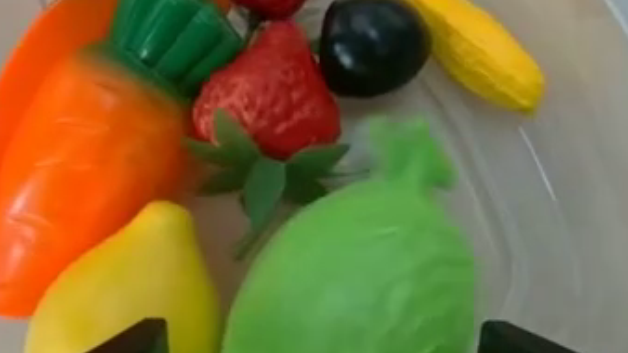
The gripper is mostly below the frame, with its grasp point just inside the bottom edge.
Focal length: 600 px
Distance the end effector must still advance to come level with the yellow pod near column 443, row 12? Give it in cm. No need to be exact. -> 8 cm.
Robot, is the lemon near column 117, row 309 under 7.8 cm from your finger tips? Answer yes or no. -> Yes.
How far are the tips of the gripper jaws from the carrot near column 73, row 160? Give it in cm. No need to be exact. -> 8 cm.
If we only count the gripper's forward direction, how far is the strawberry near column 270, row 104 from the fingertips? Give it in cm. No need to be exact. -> 7 cm.
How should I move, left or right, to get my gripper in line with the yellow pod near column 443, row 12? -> Right.
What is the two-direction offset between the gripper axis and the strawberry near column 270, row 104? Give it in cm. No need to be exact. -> Left: 1 cm, up: 3 cm.
